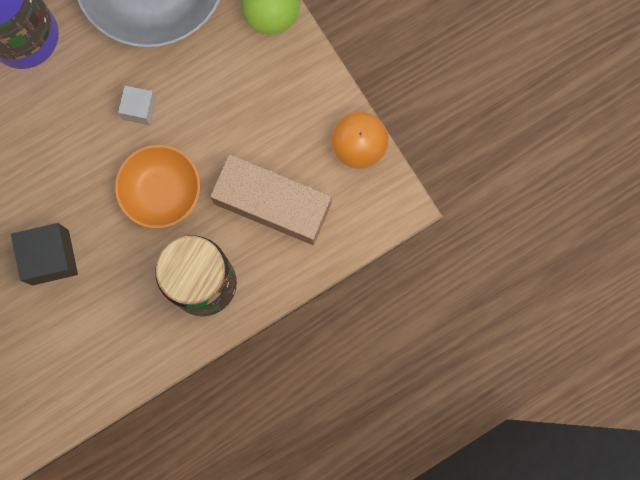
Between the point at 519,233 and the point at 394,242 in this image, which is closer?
the point at 394,242

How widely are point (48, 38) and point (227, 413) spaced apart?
0.808 m

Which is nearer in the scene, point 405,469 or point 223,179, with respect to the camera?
point 223,179

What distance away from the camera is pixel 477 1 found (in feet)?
6.723

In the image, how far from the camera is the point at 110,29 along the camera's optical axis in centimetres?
137.8

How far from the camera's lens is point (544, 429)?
60.64 inches

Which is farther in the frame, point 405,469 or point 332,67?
point 405,469

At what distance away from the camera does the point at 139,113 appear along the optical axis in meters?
1.355

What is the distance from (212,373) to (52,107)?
27.59 inches

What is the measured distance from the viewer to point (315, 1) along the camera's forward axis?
2.050m

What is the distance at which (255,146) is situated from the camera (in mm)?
1385

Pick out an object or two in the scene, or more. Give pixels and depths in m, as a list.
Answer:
- box (271,199): 1.323 m
- bowl (157,186): 1.374 m

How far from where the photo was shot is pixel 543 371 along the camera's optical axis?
1954mm

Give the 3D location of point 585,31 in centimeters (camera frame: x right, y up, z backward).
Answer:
(47.6, 37.4, -204.0)

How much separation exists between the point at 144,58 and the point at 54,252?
0.886ft

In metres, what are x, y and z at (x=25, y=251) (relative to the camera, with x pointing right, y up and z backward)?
(-0.339, -0.013, -1.311)

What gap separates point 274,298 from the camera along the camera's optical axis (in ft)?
4.456

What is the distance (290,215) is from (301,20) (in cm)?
25.9
